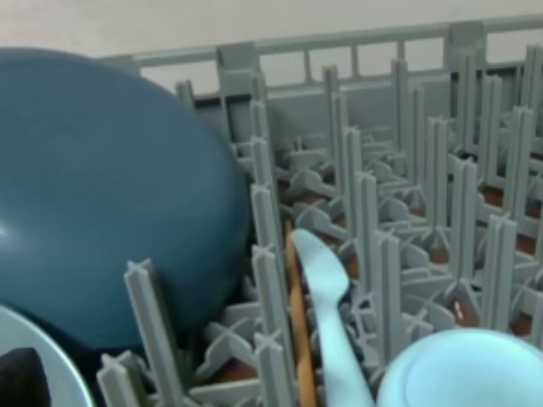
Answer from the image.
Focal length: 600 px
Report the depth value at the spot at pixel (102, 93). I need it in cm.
34.6 centimetres
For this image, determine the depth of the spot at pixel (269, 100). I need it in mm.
503 millimetres
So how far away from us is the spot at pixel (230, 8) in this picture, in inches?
22.2 inches
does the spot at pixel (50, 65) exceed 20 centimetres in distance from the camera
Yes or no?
yes
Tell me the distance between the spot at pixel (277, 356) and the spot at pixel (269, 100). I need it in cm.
31.9 centimetres
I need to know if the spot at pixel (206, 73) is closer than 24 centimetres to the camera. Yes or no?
no
